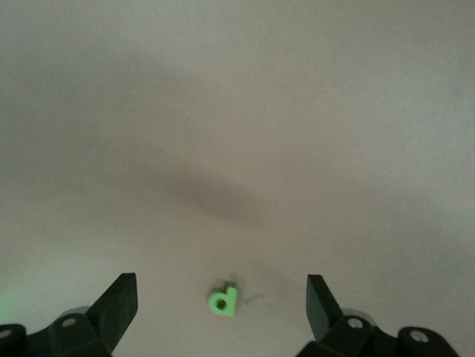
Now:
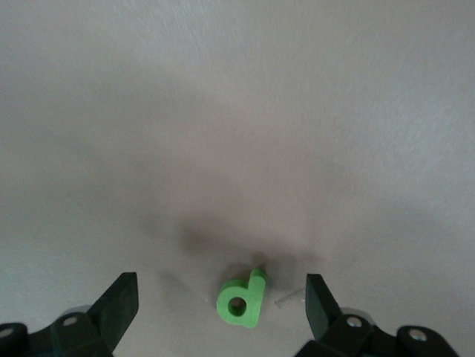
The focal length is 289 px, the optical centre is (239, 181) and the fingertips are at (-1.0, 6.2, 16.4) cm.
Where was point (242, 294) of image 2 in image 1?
[223, 297]
